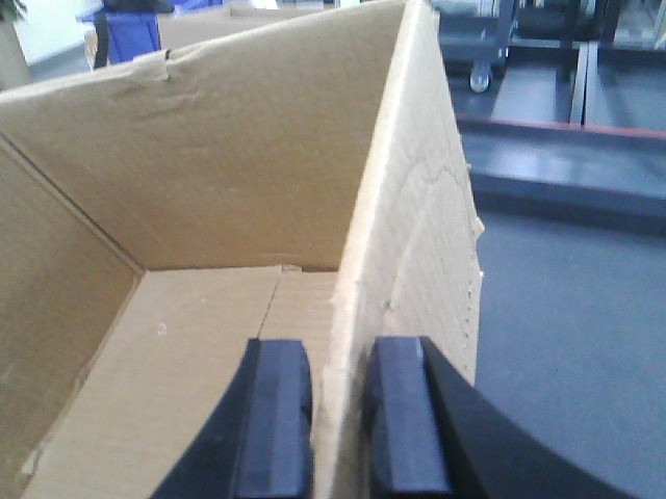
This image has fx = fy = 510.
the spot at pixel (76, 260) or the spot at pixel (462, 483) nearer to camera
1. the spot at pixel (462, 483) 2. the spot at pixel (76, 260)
1. the spot at pixel (462, 483)
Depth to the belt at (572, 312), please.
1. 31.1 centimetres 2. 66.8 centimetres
2. 66.8 centimetres
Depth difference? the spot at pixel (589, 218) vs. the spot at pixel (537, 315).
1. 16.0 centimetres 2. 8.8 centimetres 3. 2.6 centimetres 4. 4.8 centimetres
1. 16.0 centimetres
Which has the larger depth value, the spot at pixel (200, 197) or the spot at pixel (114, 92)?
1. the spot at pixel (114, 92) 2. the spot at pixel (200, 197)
2. the spot at pixel (200, 197)
